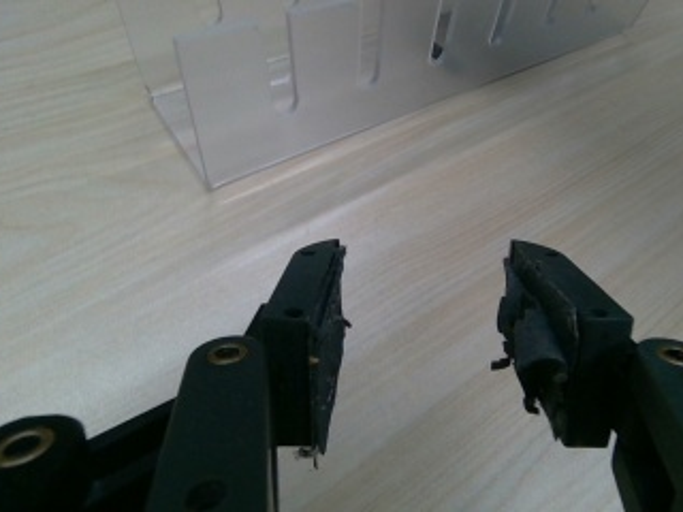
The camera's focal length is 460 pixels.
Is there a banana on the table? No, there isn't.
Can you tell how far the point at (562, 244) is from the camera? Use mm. Roughly 200 mm from the viewpoint.
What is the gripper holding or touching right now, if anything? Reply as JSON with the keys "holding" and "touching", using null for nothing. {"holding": null, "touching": null}
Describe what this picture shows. Two black gripper fingers with worn, ragged pads are open above a pale wood-grain surface, with a clear plastic slotted holder standing beyond them.
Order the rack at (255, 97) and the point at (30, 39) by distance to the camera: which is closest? The closer one is the rack at (255, 97).
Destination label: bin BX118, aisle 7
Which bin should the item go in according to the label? Bin BX118
